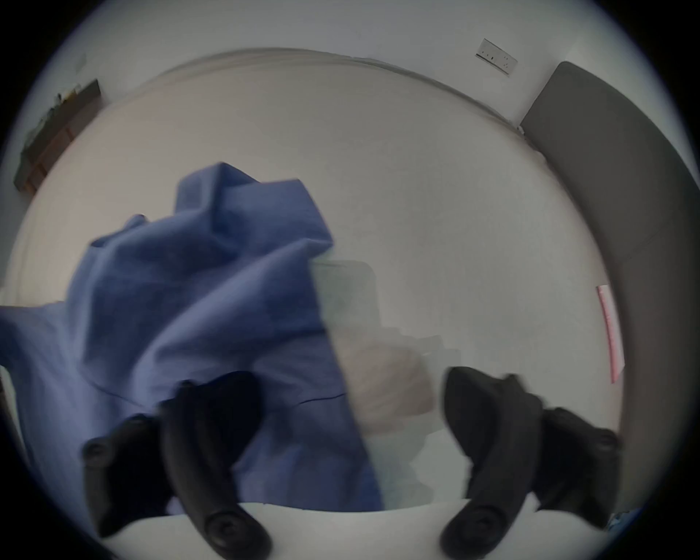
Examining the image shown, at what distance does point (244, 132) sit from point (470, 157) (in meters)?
0.29

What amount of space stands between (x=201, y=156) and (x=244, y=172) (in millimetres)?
63

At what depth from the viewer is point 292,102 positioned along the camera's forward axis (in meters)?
0.20

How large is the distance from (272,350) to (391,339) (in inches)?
2.62

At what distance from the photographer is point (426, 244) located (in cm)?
14.2

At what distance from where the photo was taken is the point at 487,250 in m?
0.16

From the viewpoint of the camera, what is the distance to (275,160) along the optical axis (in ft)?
0.49

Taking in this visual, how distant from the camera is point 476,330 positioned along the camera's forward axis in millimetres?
123

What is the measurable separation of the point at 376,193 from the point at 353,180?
0.071 feet

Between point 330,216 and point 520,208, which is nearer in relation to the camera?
point 330,216

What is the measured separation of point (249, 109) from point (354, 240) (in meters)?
0.24

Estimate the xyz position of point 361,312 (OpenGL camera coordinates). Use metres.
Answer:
(0.006, -0.018, -0.115)

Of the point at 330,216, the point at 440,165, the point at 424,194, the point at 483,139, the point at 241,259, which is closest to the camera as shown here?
the point at 241,259

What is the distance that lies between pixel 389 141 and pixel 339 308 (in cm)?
19.1

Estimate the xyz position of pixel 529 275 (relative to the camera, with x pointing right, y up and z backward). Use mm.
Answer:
(181, 5, -158)

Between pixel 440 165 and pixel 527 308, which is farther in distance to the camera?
pixel 440 165

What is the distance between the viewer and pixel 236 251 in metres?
0.11

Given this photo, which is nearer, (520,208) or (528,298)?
(528,298)

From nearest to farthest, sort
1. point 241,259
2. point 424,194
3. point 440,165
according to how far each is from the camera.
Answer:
point 241,259 < point 424,194 < point 440,165

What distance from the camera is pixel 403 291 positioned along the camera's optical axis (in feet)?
0.41

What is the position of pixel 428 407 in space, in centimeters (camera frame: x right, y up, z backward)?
(4.6, -7.5, -10.2)

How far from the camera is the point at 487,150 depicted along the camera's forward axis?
0.871 ft

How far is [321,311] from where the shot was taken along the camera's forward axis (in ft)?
0.37
